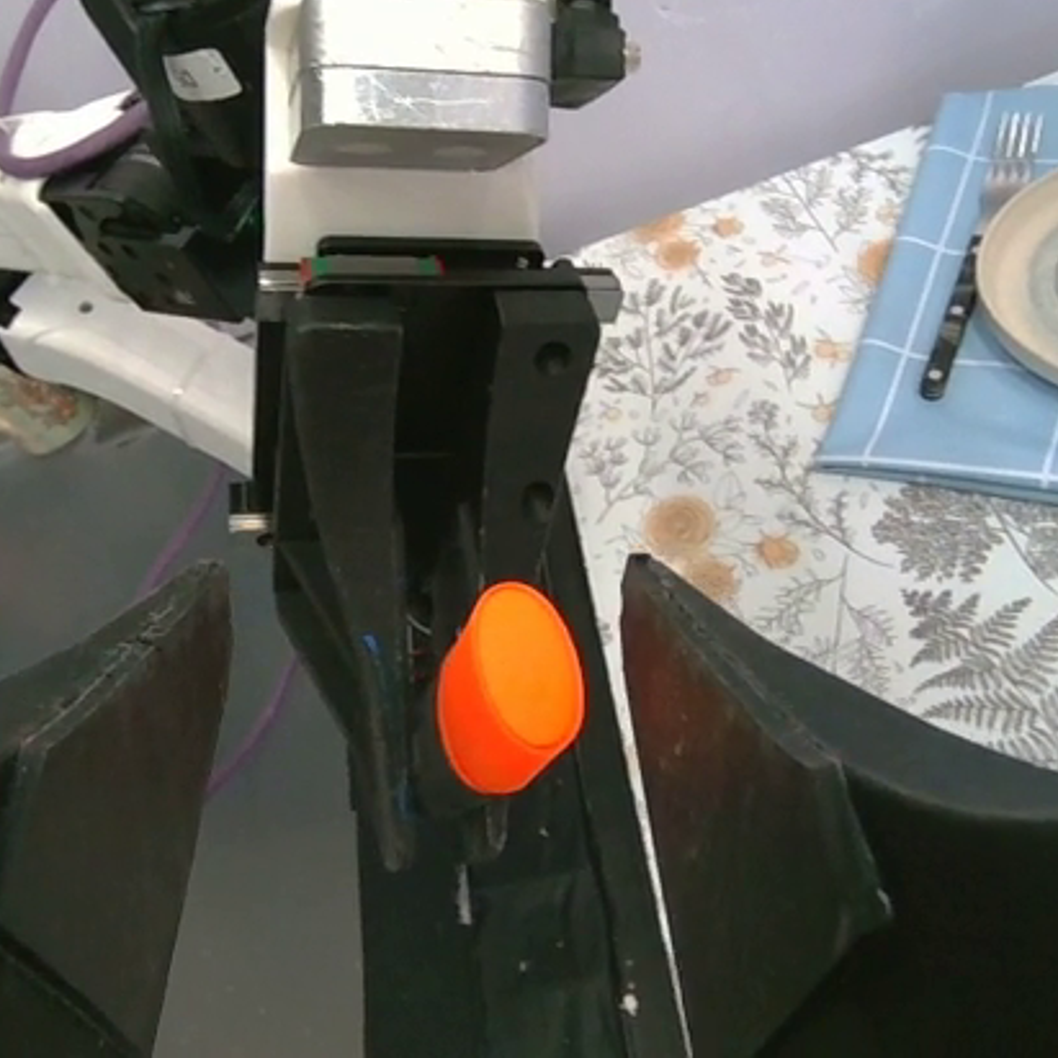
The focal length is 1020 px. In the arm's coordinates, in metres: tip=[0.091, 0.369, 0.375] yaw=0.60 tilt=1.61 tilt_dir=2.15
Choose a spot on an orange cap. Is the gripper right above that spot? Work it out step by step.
Orange cap: at (513, 678)
Spot straight below the gripper: (451, 616)
Error right in the image ≈ 0.009 m
Error up in the image ≈ -0.012 m
Image right, in the arm's axes = (cos(yaw), sin(yaw)) = (cos(0.60), sin(0.60)) = (0.825, 0.565)
Image up, in the arm's axes = (-sin(yaw), cos(yaw)) = (-0.565, 0.825)
Move = error right × image right + error up × image up = 0.009 × (0.825, 0.565) + (-0.012) × (-0.565, 0.825) = (0.014, -0.005) m
Target = tip + move = (0.091, 0.369) + (0.014, -0.005) = (0.105, 0.364) m
Distance to move = √(0.014² + (-0.005)²) = 0.015 m
Lined up (within 0.02 m)? 0.015 < 0.02, so yes
